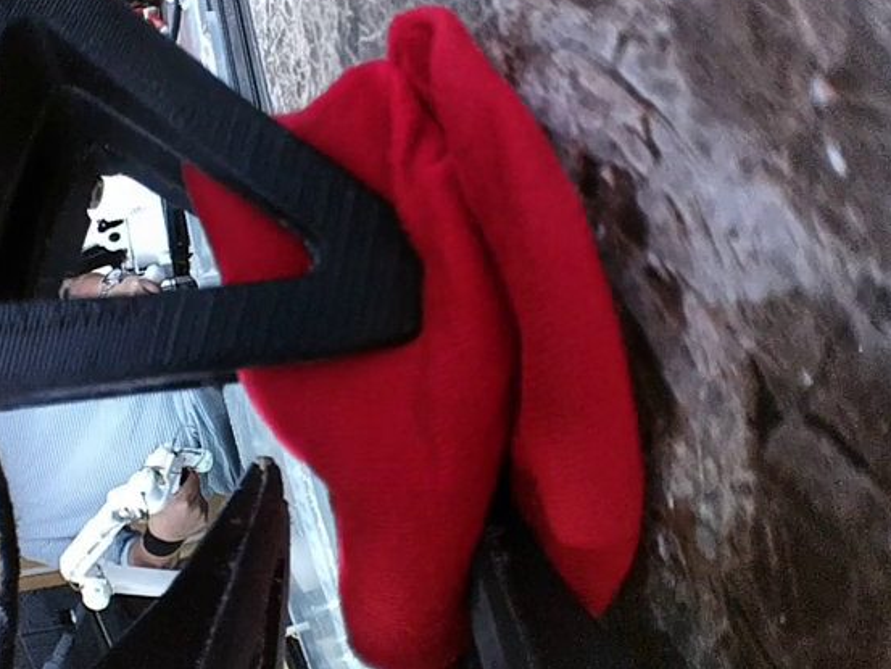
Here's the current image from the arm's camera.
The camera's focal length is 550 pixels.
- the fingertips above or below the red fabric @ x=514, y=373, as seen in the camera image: below
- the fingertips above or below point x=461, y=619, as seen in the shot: above
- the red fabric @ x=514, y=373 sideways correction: right: 16 mm
